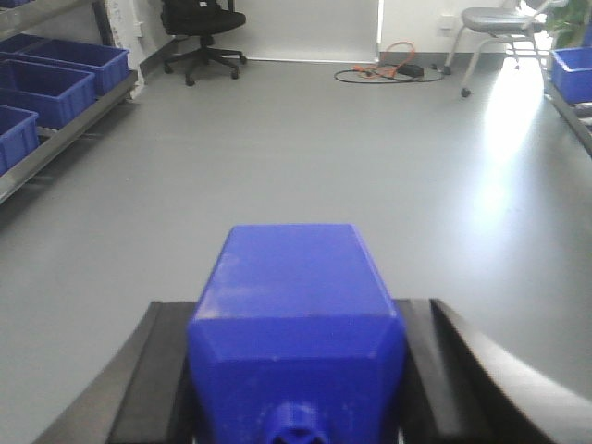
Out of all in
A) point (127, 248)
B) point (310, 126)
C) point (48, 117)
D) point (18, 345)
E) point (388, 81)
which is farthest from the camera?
point (388, 81)

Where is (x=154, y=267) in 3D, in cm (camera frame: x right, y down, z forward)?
(-51.6, 22.4, 169.6)

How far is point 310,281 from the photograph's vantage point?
100 millimetres

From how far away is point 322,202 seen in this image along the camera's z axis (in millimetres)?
1983

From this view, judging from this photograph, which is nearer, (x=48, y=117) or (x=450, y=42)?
(x=48, y=117)

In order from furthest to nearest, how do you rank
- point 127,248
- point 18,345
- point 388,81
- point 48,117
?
1. point 388,81
2. point 48,117
3. point 127,248
4. point 18,345

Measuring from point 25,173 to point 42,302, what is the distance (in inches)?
26.05

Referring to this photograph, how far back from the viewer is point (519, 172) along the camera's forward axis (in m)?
2.09

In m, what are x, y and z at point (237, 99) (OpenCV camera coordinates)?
(-0.375, -0.713, 3.028)

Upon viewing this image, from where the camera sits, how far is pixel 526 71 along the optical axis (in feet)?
10.18

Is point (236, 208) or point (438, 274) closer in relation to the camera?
point (438, 274)

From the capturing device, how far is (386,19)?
323.9 centimetres

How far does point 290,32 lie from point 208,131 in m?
1.34

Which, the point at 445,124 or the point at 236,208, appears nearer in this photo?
the point at 236,208

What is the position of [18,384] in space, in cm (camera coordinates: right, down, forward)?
(-78.8, 50.7, 131.9)

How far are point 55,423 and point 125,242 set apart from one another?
1.88 meters

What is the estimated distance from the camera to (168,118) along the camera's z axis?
9.288 feet

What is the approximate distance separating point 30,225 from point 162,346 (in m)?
2.18

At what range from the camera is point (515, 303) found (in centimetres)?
145.8

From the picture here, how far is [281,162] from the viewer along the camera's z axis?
2294 millimetres

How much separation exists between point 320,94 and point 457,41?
3.339 ft

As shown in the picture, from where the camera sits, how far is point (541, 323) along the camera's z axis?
4.563 ft

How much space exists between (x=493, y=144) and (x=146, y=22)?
2.66 meters
